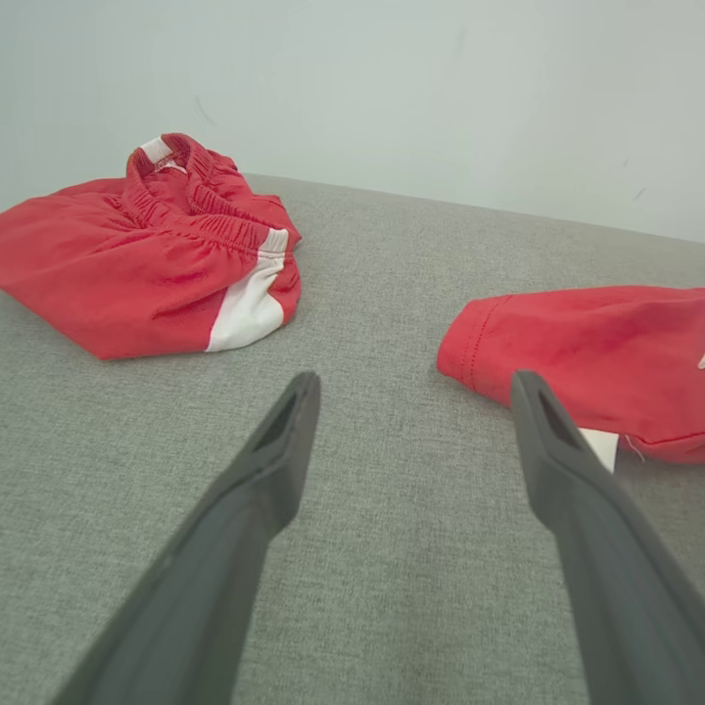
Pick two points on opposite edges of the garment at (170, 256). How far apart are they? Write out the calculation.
Physical size ≈ 15.8 cm
Endpoints: (43, 317), (281, 203)
Apparent size = √((281 − 43)² + (317 − 203)²) = 264 px
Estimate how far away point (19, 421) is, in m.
0.202
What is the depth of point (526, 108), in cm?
56.4
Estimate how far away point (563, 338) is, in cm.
22.9
